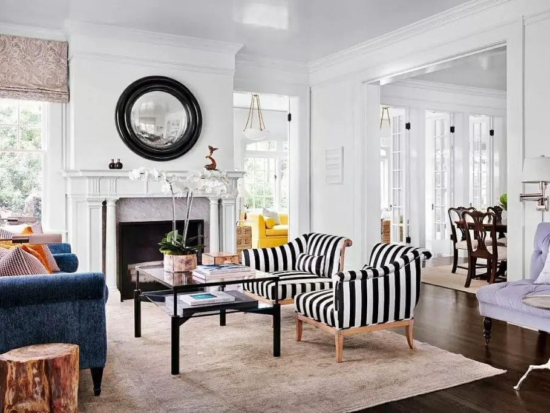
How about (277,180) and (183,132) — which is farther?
(277,180)

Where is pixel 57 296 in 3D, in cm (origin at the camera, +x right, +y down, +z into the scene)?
(-118, 49, 296)

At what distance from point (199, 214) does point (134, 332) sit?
84.8 inches

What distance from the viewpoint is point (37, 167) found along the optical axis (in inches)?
235

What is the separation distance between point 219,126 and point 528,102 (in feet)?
11.2

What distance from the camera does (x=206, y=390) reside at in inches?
127

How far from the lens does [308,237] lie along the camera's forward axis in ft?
17.8

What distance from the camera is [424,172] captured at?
8.47 meters

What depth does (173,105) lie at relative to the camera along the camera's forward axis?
6.22 metres

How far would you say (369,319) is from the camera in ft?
12.6

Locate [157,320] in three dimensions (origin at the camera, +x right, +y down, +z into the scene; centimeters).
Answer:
(-109, 105, 502)

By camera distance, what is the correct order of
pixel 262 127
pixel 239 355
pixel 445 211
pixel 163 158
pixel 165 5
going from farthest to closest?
pixel 262 127 > pixel 445 211 > pixel 163 158 > pixel 165 5 > pixel 239 355

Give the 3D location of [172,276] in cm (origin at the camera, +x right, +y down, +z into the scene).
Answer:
(-75, 51, 399)

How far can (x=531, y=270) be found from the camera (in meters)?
4.21

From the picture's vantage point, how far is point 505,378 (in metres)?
3.40

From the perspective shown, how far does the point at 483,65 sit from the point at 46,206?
5728mm

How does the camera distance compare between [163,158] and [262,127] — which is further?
[262,127]

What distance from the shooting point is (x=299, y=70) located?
24.2 ft

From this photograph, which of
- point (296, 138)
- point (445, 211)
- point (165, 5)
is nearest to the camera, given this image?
point (165, 5)

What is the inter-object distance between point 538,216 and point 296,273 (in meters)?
2.16

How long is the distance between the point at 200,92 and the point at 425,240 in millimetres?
4390

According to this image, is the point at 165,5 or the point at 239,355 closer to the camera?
the point at 239,355

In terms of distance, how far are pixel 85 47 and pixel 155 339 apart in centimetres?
322
